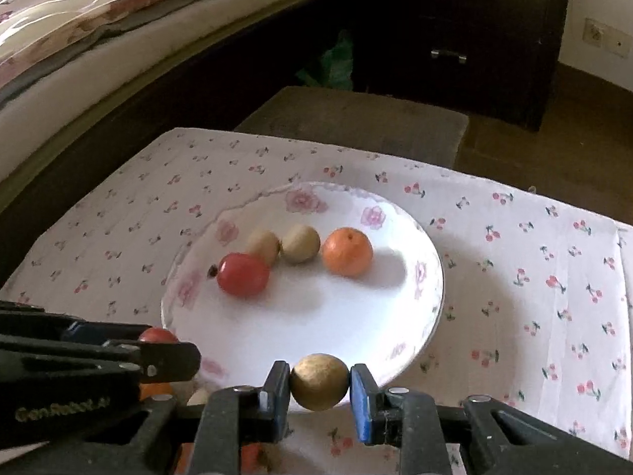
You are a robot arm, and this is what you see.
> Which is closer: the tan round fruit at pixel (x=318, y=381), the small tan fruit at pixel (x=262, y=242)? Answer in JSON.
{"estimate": "tan round fruit"}
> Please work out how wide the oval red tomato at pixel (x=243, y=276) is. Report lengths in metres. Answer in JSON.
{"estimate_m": 0.035}
